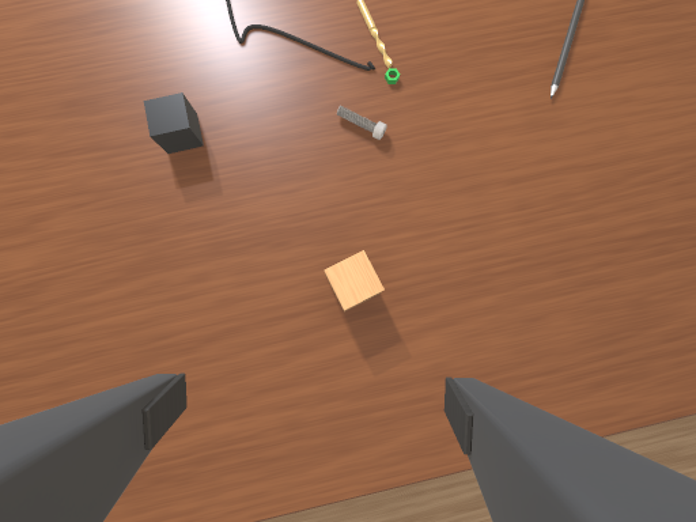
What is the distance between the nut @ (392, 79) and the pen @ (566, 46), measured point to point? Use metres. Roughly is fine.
0.18 meters
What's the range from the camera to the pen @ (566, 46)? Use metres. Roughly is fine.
0.39 meters
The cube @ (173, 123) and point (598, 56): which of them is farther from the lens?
Point (598, 56)
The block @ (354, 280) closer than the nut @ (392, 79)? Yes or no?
Yes
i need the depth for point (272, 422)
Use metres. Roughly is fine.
0.33 meters
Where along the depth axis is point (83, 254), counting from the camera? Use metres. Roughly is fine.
0.35 meters
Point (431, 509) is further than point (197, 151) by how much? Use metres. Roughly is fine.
0.17 meters
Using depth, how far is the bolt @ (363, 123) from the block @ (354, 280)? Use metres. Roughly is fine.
0.16 meters
